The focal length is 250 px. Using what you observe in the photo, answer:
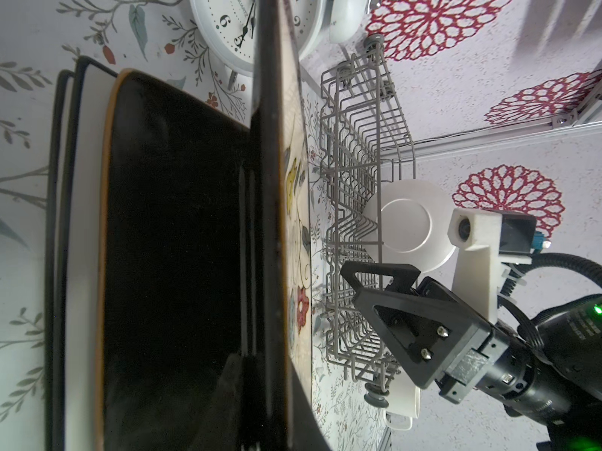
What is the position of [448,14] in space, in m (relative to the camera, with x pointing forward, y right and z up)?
(0.378, 0.196, 0.269)

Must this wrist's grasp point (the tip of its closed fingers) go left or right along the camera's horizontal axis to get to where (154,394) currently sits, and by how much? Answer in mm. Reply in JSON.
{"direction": "left", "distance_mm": 62}

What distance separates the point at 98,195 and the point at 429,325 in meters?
0.243

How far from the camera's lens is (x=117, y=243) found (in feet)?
0.355

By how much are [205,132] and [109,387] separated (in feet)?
0.455

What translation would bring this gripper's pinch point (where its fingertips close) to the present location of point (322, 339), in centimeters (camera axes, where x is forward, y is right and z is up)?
(31.2, 4.5, -11.7)

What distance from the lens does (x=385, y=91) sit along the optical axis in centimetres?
49.2

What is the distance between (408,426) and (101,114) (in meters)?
0.830

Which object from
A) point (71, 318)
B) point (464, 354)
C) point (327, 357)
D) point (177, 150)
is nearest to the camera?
point (71, 318)

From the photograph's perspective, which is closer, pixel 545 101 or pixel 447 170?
pixel 545 101

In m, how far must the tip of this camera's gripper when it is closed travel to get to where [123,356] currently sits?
0.072

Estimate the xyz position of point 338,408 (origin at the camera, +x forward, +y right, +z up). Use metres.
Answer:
(0.463, 0.061, -0.301)

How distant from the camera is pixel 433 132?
0.752 meters

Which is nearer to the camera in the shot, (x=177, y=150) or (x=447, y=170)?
(x=177, y=150)

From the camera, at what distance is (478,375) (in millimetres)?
215

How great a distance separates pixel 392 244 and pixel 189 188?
1.585 ft

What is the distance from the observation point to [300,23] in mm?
189

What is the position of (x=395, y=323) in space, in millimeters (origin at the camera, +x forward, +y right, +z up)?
(233, 78, -78)

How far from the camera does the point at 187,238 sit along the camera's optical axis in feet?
0.474

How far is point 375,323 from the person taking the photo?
22.3cm

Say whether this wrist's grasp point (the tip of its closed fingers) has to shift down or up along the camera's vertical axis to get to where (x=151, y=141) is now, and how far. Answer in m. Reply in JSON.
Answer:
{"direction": "up", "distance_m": 0.092}

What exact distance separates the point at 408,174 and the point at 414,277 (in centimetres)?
62.5

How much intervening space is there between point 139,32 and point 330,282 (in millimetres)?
387

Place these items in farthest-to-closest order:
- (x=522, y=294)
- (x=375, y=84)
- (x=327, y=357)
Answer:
(x=522, y=294) > (x=375, y=84) > (x=327, y=357)

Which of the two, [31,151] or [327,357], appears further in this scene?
[327,357]

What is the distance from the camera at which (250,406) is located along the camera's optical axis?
0.061 meters

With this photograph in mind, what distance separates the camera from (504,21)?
40.2 cm
